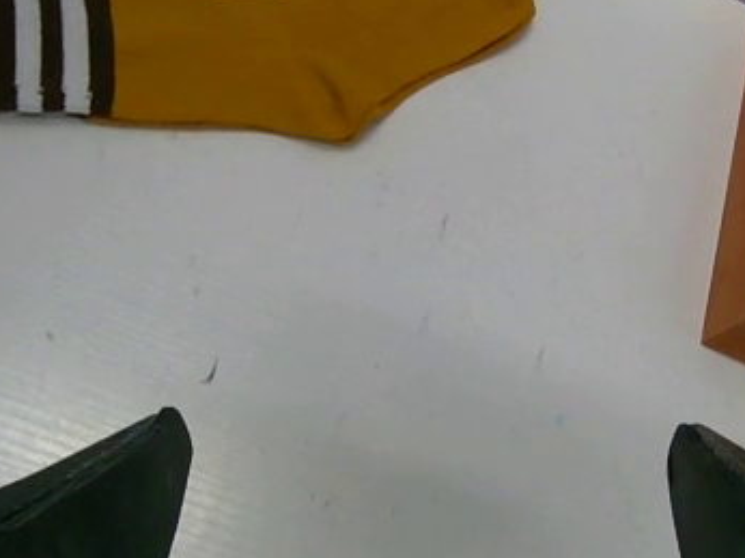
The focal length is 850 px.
### If a sheet slid horizontally across the camera's lens and covered the sock at x=317, y=59 before the striped cuff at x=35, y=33, which side did it come in from, left or right?
Right.

### Printed on a clear overhead transparency and flipped over, which side of the sock at x=317, y=59 would the striped cuff show up on, right or left?
Right.

